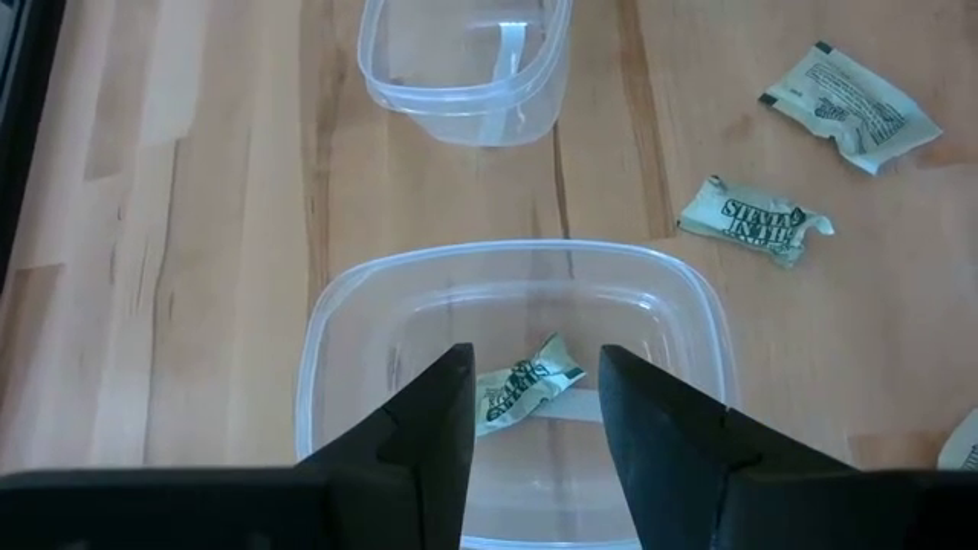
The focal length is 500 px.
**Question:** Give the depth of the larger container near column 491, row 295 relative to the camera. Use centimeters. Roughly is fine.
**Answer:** about 22 cm

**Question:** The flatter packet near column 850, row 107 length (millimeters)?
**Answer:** about 53 mm

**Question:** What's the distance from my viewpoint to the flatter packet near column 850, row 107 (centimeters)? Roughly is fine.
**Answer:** about 19 cm

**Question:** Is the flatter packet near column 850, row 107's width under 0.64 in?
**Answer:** no

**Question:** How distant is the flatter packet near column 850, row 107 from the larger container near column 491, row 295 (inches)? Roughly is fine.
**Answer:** about 6 in

